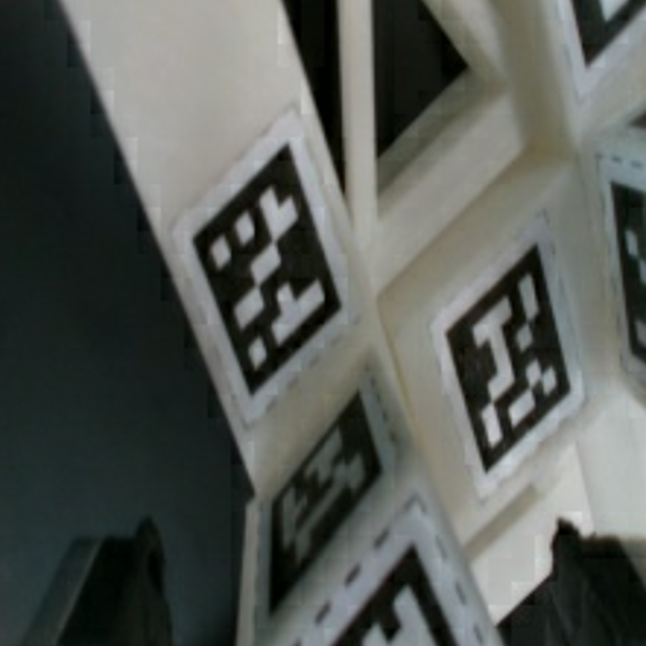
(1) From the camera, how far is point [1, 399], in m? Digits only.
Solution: 0.182
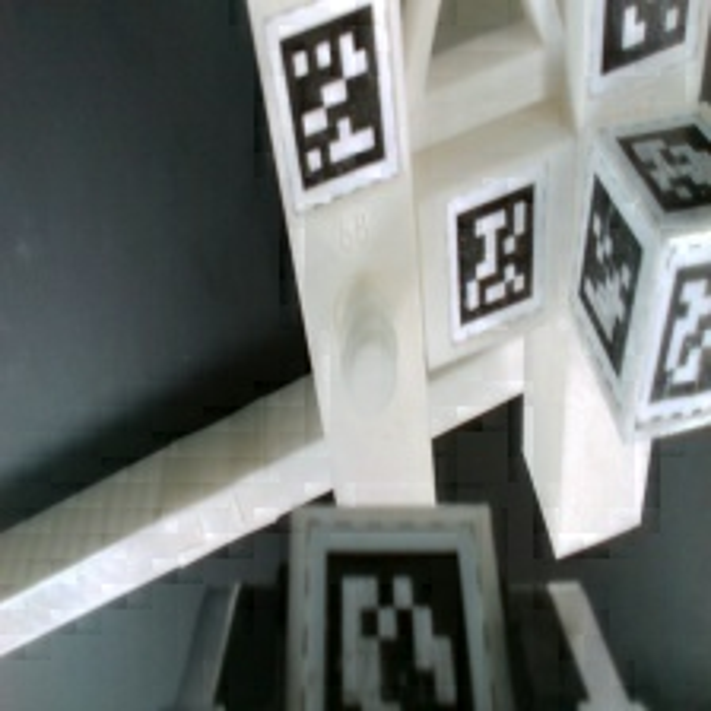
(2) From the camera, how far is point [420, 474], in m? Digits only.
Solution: 0.154
